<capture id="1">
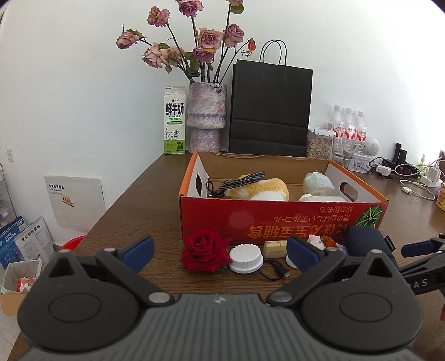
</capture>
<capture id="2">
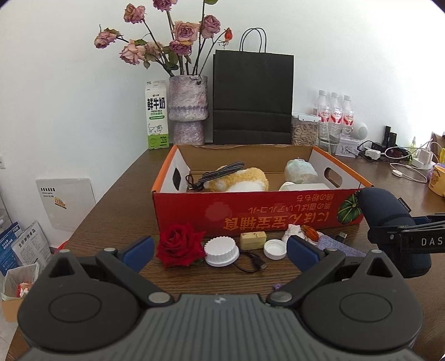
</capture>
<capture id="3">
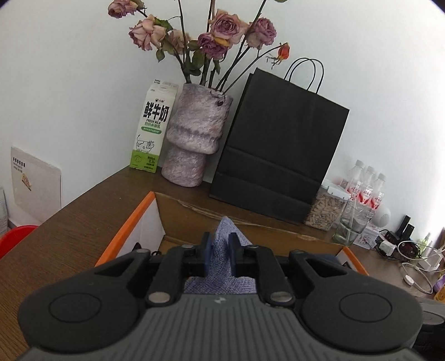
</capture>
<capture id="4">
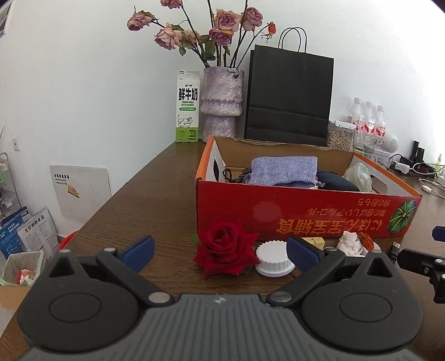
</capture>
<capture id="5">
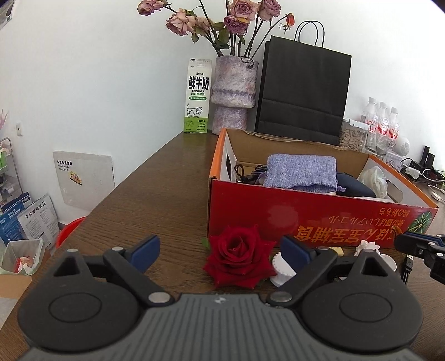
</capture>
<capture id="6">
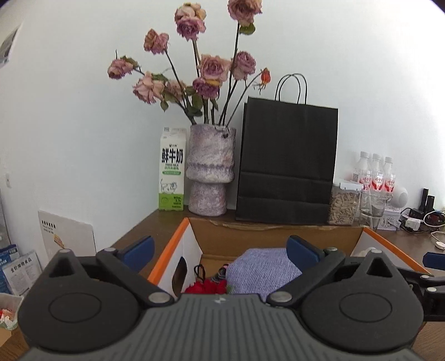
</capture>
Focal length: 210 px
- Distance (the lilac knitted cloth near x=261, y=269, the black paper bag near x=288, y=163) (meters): 0.36
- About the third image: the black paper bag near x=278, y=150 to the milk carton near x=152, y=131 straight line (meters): 0.31
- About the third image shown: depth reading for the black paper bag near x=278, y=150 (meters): 0.46
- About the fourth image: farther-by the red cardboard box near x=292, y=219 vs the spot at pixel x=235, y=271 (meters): 0.04
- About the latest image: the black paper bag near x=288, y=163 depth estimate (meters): 0.51
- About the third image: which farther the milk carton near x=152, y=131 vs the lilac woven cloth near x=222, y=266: milk carton
